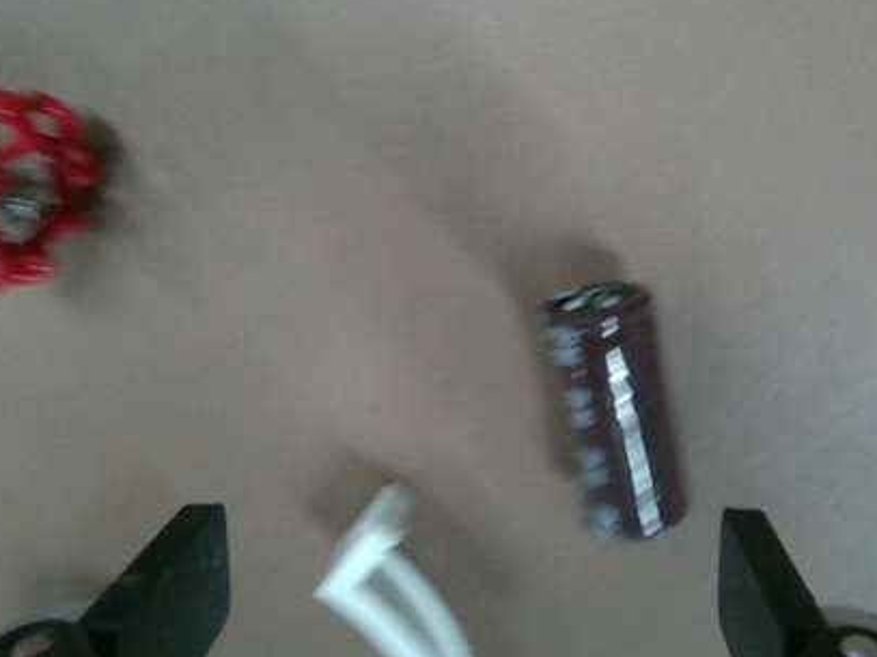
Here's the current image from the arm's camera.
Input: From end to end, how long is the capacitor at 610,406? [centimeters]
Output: about 7 cm
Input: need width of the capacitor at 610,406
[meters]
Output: about 0.03 m
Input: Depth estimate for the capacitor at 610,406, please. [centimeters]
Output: about 21 cm
